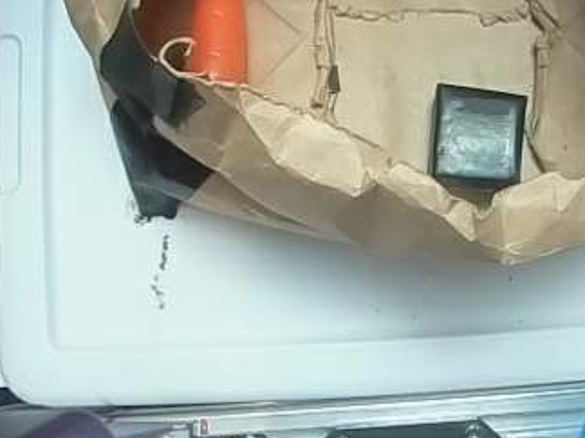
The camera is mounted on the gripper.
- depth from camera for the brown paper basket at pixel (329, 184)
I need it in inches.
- Maybe 7.2 in.
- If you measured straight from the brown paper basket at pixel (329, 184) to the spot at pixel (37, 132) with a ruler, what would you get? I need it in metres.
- They're about 0.201 m apart.
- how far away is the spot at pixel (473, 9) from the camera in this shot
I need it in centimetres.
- Somewhere near 30.2 cm.
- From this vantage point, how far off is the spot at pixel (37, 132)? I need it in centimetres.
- That's 31.8 cm.
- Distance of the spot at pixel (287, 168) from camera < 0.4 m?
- Yes.
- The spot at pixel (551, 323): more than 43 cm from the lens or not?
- No.
